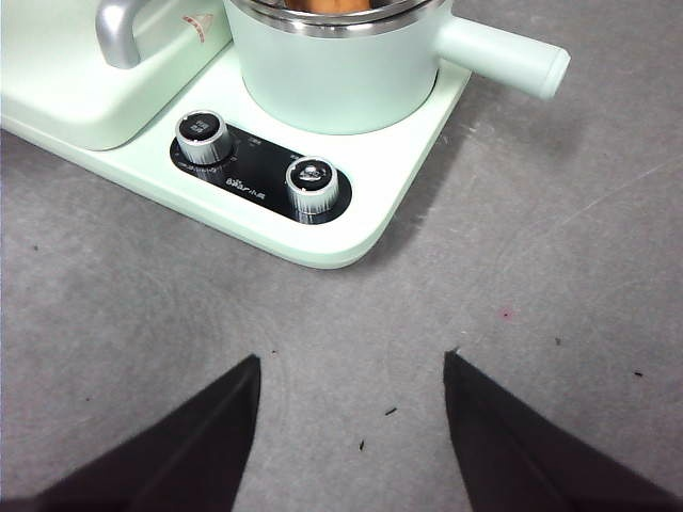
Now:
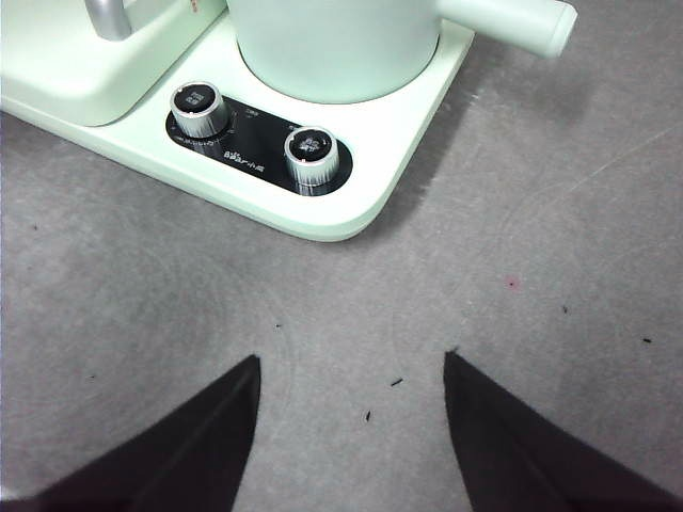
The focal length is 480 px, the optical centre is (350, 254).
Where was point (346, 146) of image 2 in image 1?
[346, 176]
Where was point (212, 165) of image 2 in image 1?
[214, 192]
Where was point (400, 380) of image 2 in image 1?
[394, 409]
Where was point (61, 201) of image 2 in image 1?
[62, 222]
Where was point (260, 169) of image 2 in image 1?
[262, 196]
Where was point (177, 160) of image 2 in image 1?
[179, 185]
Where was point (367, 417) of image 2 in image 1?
[361, 447]
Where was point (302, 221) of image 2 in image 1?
[301, 249]
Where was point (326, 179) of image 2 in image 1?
[325, 208]
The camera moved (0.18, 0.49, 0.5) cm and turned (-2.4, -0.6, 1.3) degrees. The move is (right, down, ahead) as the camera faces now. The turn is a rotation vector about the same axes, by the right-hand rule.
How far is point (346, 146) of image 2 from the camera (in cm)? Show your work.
Same point in image 1: (346, 176)
Lens distortion: small
Without the rotation = (346, 176) rotated by (2.4, 0.6, -1.3) degrees = (349, 155)
Parallax in y = 155 - 146 = 9 px, too small to triangulate
Estimated depth ≈ 31.7 cm
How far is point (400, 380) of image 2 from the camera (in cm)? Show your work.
Same point in image 1: (394, 409)
Lens distortion: small
Without the rotation = (394, 409) rotated by (2.4, 0.6, -1.3) degrees = (402, 386)
Parallax in y = 386 - 380 = 6 px, too small to triangulate
Estimated depth ≈ 30.2 cm
